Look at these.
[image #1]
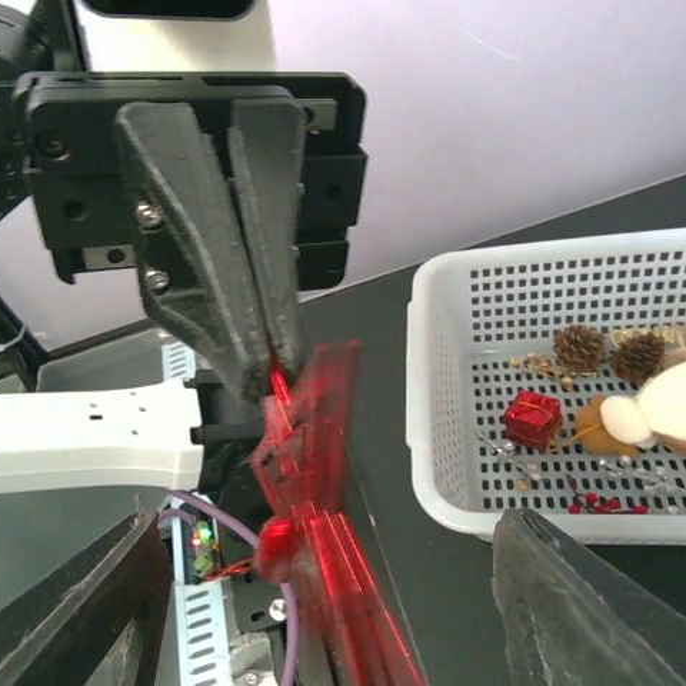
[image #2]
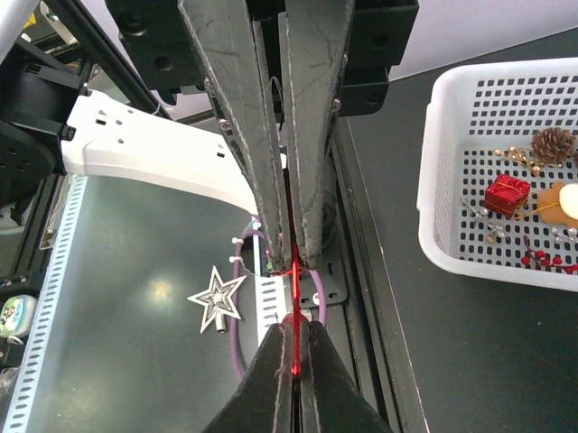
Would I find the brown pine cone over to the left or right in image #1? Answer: right
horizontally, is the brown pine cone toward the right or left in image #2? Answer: right
